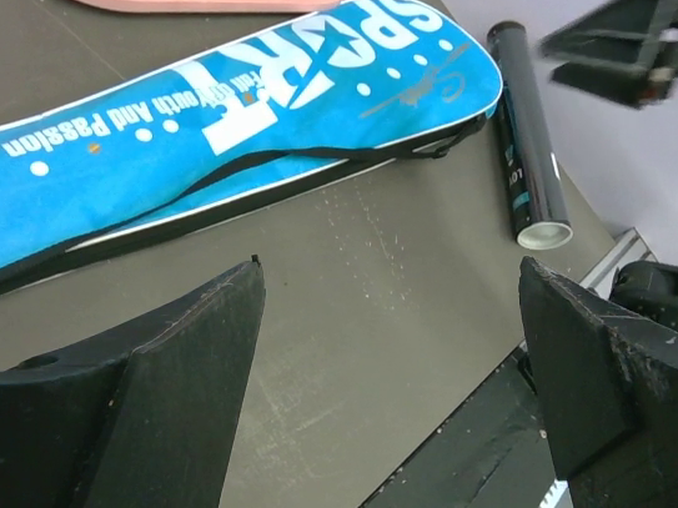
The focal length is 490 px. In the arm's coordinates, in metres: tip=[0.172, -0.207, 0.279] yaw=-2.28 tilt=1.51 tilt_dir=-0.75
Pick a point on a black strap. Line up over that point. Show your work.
Black strap: at (363, 155)
Spot straight below the gripper: (192, 428)
Gap right in the image ~ 0.106 m
Gap up in the image ~ 0.277 m
Image right, in the arm's axes = (cos(yaw), sin(yaw)) = (cos(-2.28), sin(-2.28)) = (-0.651, -0.759)
Image up, in the arm's axes = (-sin(yaw), cos(yaw)) = (0.759, -0.651)
Move = gap right * image right + gap up * image up = 0.106 * (-0.651, -0.759) + 0.277 * (0.759, -0.651) = (0.141, -0.261) m
Target = tip + move = (0.172, -0.207) + (0.141, -0.261) = (0.313, -0.468) m
Distance to move = sqrt(0.141**2 + (-0.261)**2) = 0.297 m
Already lined up (within 0.02 m)? 0.297 >= 0.02, so no
